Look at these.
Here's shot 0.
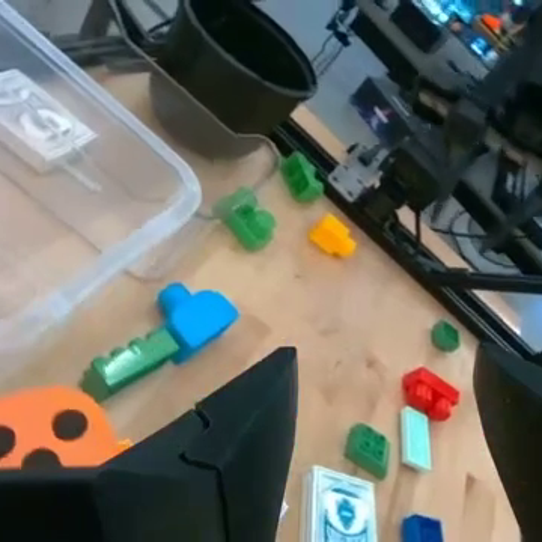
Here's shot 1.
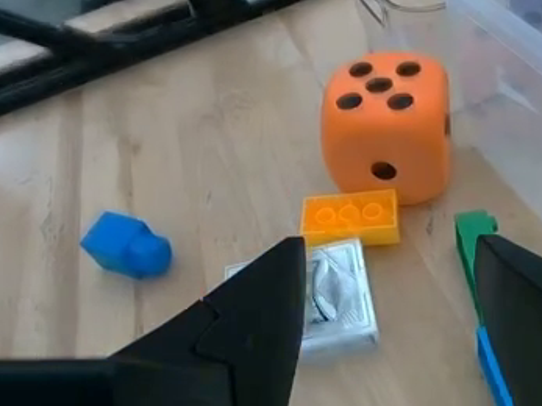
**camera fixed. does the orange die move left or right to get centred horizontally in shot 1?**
left

